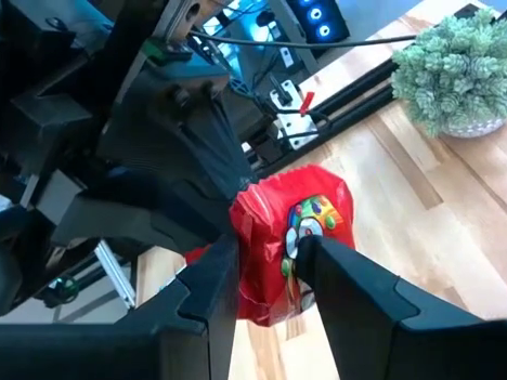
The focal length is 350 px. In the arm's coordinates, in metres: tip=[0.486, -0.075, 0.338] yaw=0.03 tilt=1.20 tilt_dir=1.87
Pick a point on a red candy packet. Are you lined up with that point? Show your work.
Red candy packet: at (294, 206)
Where the gripper would land if lowered straight down: (284, 251)
Gap right in the image ~ 0.006 m
Gap up in the image ~ 0.012 m
Image right, in the arm's axes = (cos(yaw), sin(yaw)) = (cos(0.03), sin(0.03)) = (1.000, 0.030)
Image up, in the arm's axes = (-sin(yaw), cos(yaw)) = (-0.030, 1.000)
Move = gap right * image right + gap up * image up = 0.006 * (1.000, 0.030) + 0.012 * (-0.030, 1.000) = (0.006, 0.012) m
New position = tip + move = (0.486, -0.075) + (0.006, 0.012) = (0.492, -0.063) m
Length of the move = sqrt(0.006**2 + 0.012**2) = 0.013 m
Lined up (within 0.02 m)? 0.013 < 0.02, so yes
